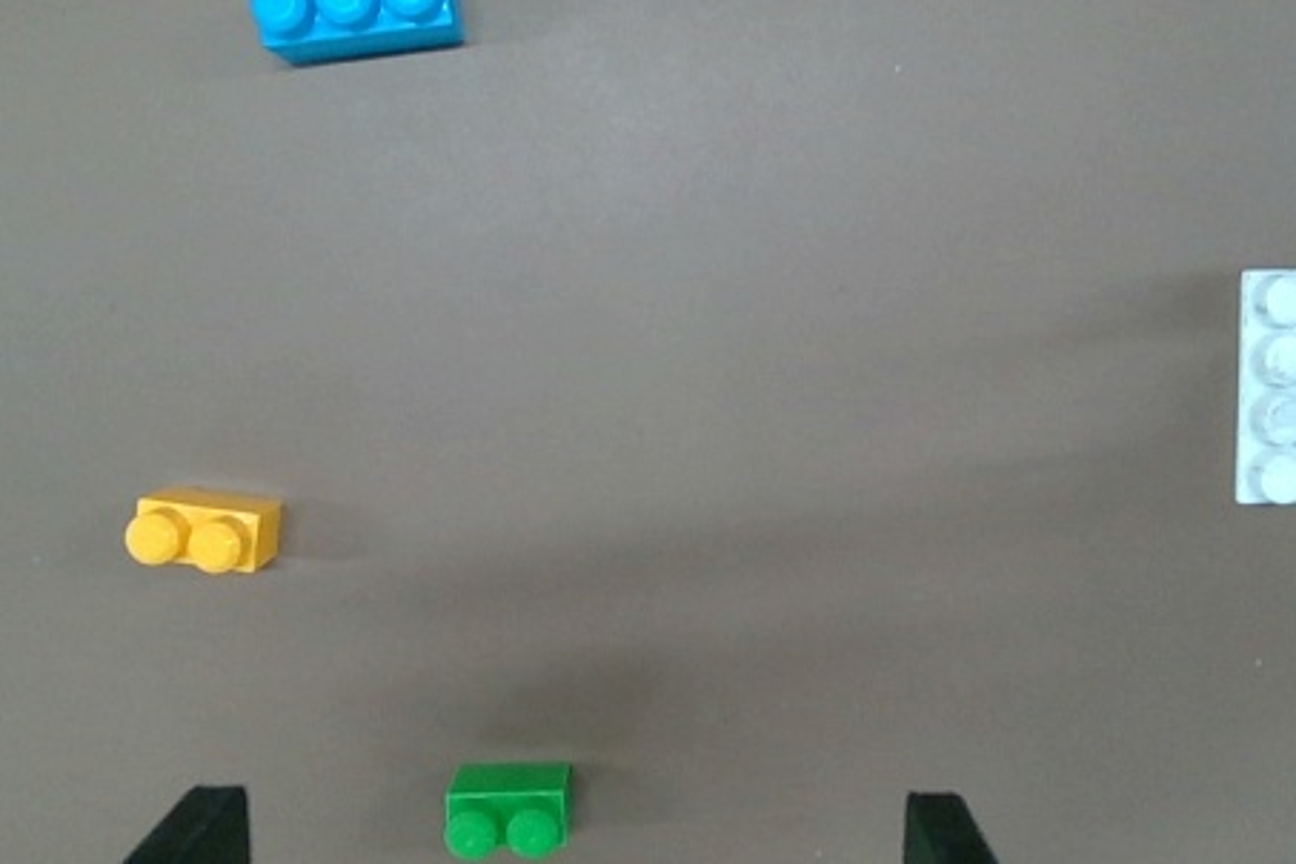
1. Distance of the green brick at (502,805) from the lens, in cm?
58.1 cm or so.
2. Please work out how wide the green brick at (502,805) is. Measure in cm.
Somewhere near 4.3 cm.
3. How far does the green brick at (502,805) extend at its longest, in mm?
Estimated 62 mm.
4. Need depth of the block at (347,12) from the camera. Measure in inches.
Its depth is about 21.0 in.
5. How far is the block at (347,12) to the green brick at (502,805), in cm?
It comes to 40.9 cm.
